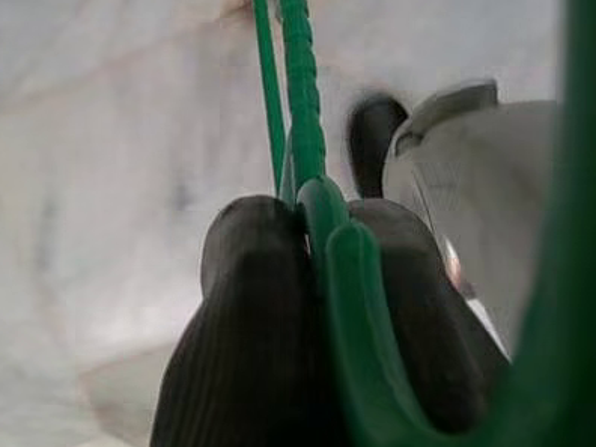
<question>Estimate, in the real 3D scene, the distance from the spot at (404, 24) to the spot at (366, 72). No need to be exact.</question>
<answer>59 mm</answer>
<question>The spot at (351, 271) and the spot at (0, 276): distance? No need to be exact.</question>
<answer>729 mm</answer>
<question>Along the viewing direction, how far away is the spot at (357, 273)? No need to be exact.</question>
<answer>71 mm</answer>
<question>I want to know how far the spot at (80, 273) is from the spot at (357, 273). No need to be exact.</question>
<answer>676 mm</answer>
<question>Who is nearer to the camera, the spot at (0, 276) or the spot at (366, 72)?</question>
<answer>The spot at (366, 72)</answer>
<question>From this vantage point, how far off is the spot at (374, 358)? No need to be exact.</question>
<answer>70 mm</answer>
<question>what depth is the spot at (351, 271) at
No need to be exact.</question>
<answer>71 mm</answer>
